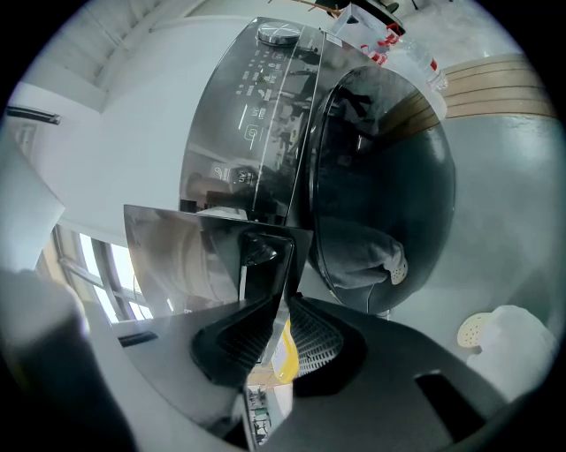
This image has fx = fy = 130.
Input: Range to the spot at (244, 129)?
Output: 5 inches.
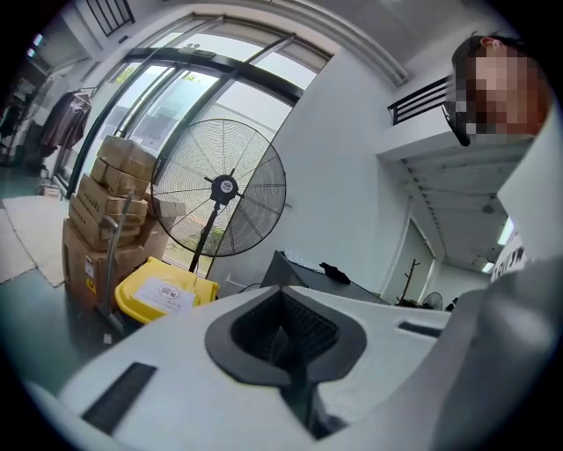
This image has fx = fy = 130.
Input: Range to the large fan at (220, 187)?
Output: 25 inches.
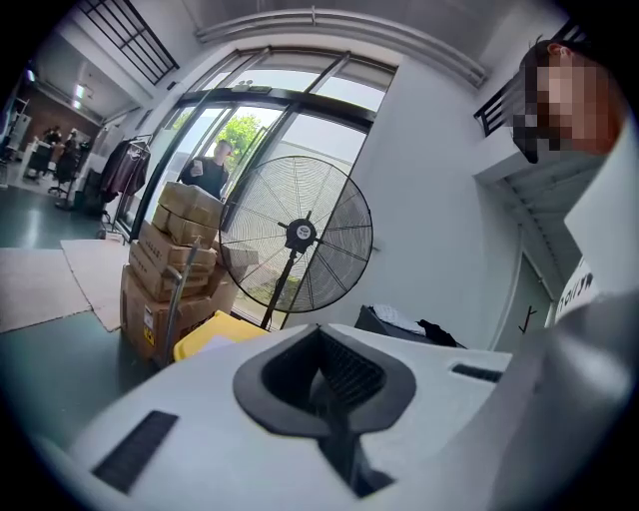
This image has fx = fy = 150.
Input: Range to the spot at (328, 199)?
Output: 29 inches.
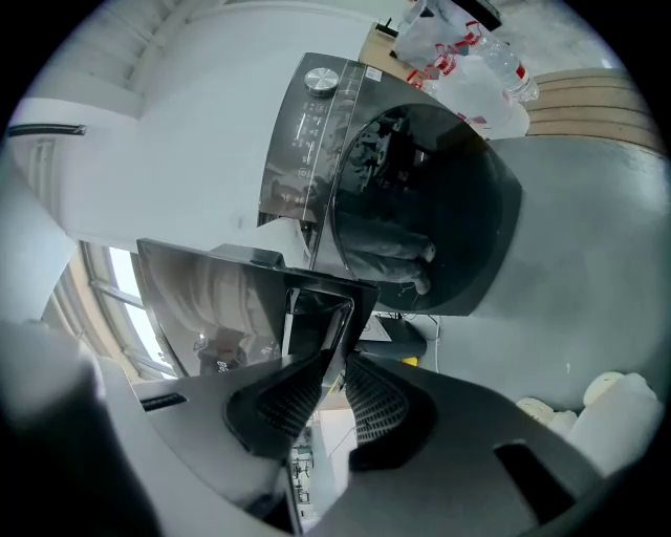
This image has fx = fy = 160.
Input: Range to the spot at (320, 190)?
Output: 11 inches.
